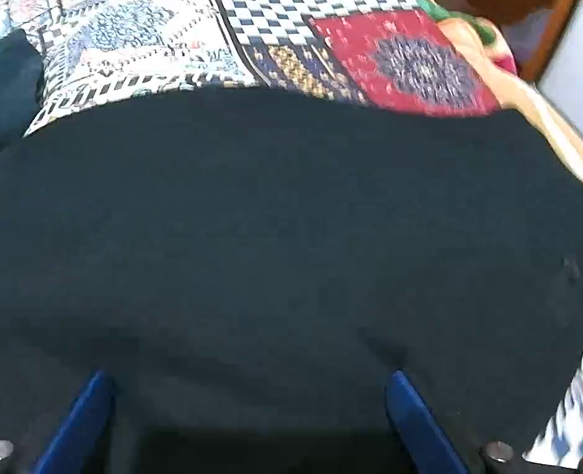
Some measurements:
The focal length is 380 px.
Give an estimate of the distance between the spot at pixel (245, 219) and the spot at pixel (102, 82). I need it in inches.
It's about 6.7in.
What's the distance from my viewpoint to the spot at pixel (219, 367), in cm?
Estimated at 11.7cm.
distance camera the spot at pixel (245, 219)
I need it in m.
Approximately 0.152m.
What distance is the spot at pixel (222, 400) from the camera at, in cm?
11.2cm, roughly.
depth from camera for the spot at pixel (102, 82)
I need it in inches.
Roughly 9.0in from the viewpoint.
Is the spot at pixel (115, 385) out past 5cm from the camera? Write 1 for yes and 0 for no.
1
